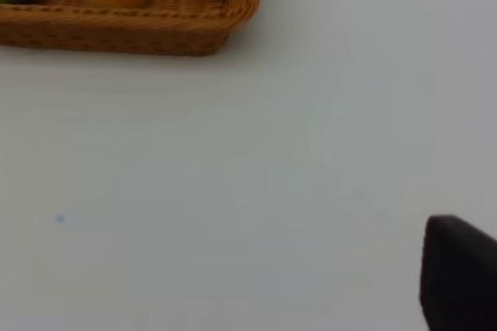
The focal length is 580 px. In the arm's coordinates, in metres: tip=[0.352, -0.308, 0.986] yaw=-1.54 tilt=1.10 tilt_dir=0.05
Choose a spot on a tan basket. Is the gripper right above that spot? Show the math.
Tan basket: at (102, 32)
Where the gripper would land: below the picture
Offset right in the picture: about -0.090 m
Offset up in the picture: about 0.337 m
Picture right, in the arm's axes = (cos(yaw), sin(yaw)) = (cos(-1.54), sin(-1.54)) = (0.031, -1.000)
Picture up, in the arm's axes = (-sin(yaw), cos(yaw)) = (1.000, 0.031)
Move = offset right * picture right + offset up * picture up = -0.090 * (0.031, -1.000) + 0.337 * (1.000, 0.031) = (0.334, 0.100) m
Goal = tip + move = (0.352, -0.308) + (0.334, 0.100) = (0.686, -0.208) m
Distance to move = sqrt(0.334^2 + 0.100^2) = 0.349 m
Lined up (within 0.02 m)? 0.349 >= 0.02, so no
